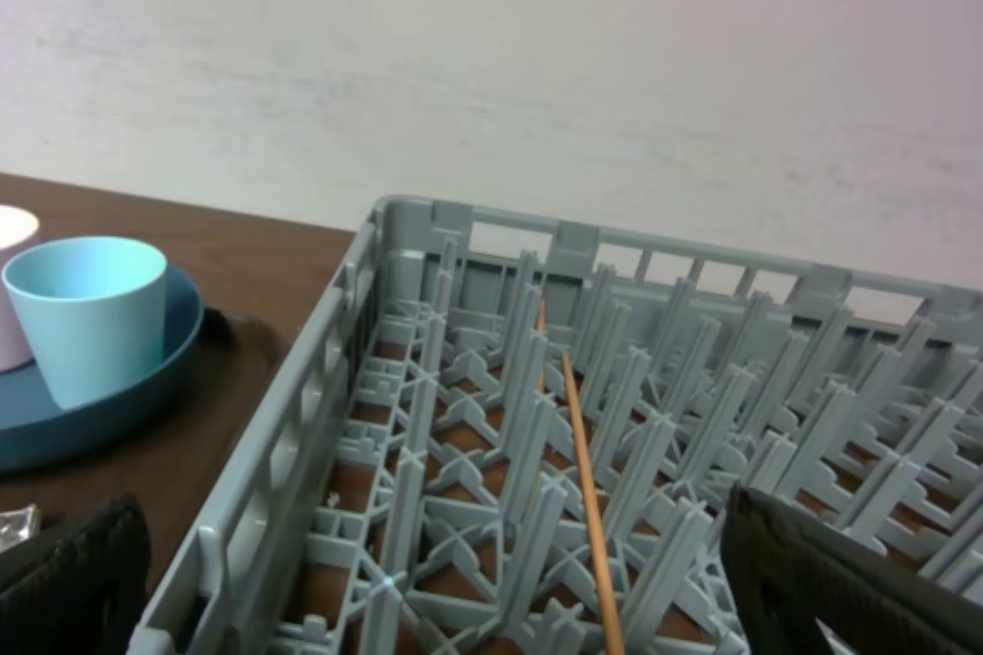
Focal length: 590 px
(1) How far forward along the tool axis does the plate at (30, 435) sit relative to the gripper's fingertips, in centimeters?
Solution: 14.7
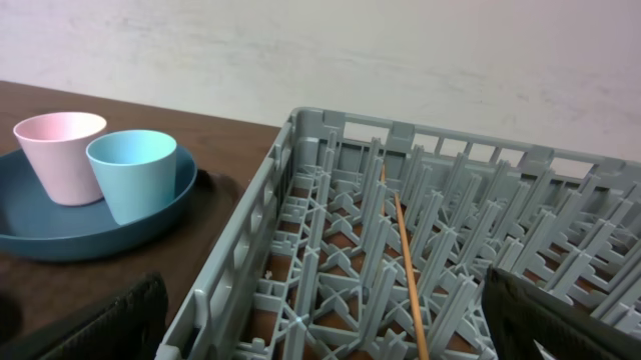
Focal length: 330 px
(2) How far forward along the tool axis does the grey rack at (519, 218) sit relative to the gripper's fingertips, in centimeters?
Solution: 29.5
